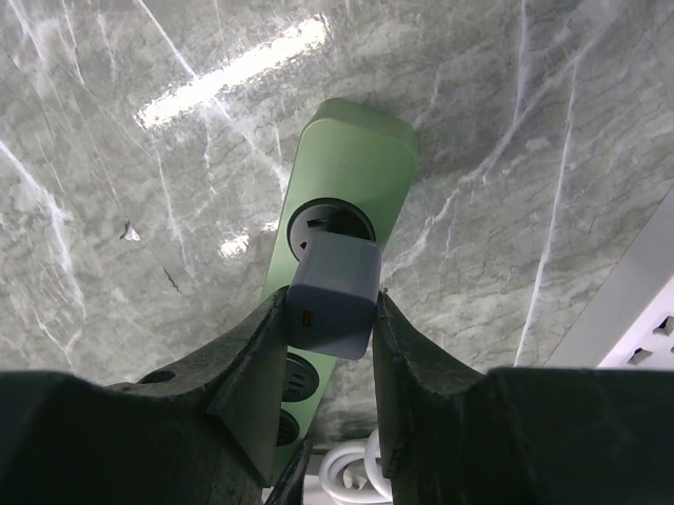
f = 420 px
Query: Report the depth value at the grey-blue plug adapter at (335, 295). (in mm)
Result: About 127 millimetres
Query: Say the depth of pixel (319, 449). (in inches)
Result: About 11.8 inches
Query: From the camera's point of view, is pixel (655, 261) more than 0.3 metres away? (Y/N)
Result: N
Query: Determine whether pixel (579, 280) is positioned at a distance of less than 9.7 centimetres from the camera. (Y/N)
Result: N
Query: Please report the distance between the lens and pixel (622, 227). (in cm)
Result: About 18.4 centimetres
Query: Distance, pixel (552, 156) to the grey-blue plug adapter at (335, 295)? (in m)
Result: About 0.114 metres
